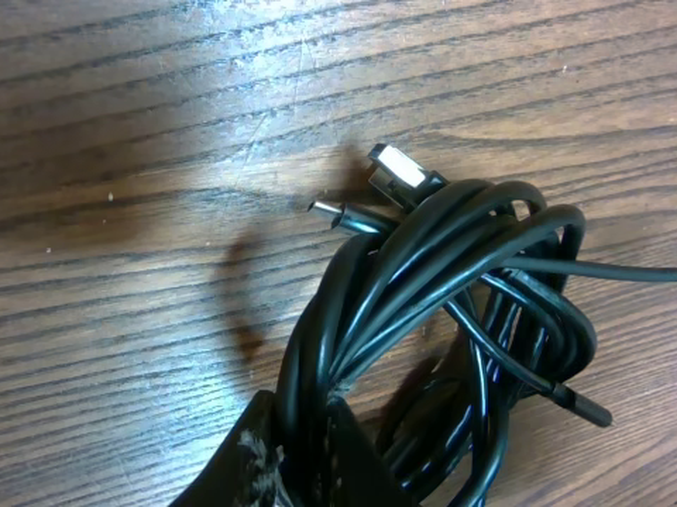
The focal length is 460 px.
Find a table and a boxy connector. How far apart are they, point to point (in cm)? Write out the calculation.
Table: pixel (65, 168), depth ≈ 10.4 cm
Boxy connector: pixel (401, 172), depth ≈ 12.6 cm
Difference across the image ≈ 8.1 cm
Depth difference = 12.6 - 10.4 = 2.2 cm
Distance = √(difference across the image² + depth difference²) = √(8.1² + 2.2²) = 8.4 cm
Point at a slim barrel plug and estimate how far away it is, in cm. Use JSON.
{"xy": [337, 213], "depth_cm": 12.5}
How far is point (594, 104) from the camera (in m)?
0.146
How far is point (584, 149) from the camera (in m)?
0.151
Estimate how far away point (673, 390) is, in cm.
21.5
